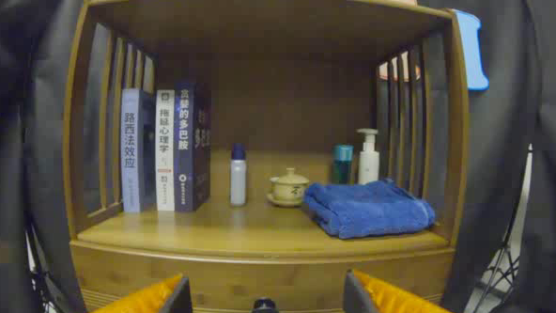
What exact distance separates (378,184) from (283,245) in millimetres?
258

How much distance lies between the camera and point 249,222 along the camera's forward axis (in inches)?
19.91

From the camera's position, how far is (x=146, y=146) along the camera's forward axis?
0.54 meters

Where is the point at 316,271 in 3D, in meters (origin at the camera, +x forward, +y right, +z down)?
(0.359, 0.048, 0.164)

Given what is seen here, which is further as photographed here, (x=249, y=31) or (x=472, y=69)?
(x=472, y=69)

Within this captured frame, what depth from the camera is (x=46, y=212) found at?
1.946ft

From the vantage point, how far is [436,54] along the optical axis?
754 millimetres

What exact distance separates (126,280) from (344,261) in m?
0.29

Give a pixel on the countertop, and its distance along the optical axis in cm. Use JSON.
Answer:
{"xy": [226, 230], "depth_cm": 45.4}

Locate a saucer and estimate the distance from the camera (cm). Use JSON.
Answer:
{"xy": [286, 187], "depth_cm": 60.3}

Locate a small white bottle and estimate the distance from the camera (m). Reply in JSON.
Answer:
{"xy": [237, 175], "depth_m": 0.607}

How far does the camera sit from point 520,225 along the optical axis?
986 millimetres

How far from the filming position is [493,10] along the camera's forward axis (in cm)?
78.3

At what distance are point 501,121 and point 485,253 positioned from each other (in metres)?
0.53

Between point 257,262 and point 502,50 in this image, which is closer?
point 257,262

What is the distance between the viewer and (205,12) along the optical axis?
40.6cm

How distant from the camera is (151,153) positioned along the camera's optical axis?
55.4 centimetres

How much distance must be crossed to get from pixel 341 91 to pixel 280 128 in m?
0.18

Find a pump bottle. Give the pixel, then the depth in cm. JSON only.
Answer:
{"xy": [368, 155], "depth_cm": 64.8}

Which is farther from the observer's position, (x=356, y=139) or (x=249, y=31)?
(x=356, y=139)

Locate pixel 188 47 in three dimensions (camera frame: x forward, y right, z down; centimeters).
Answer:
(58.0, -18.3, -25.9)

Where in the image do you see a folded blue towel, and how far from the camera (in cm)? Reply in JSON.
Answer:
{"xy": [370, 209], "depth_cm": 43.2}
